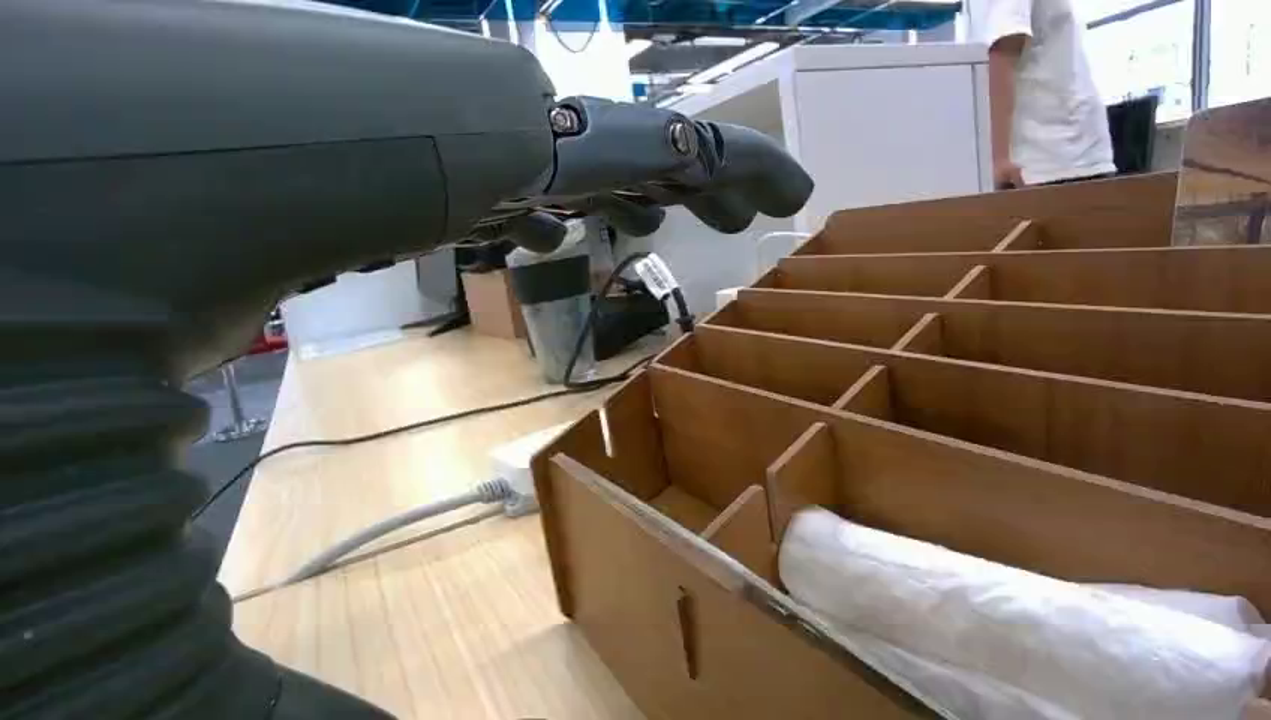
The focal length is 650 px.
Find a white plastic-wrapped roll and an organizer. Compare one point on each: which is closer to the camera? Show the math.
White plastic-wrapped roll: at (1109, 656), depth ~ 10.1 cm
Organizer: at (982, 378), depth ~ 15.9 cm
Compare the depths: 10.1 < 15.9
Closer: white plastic-wrapped roll
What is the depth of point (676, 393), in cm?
24.4
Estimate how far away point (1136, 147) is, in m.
2.26
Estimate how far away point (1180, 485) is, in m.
0.13
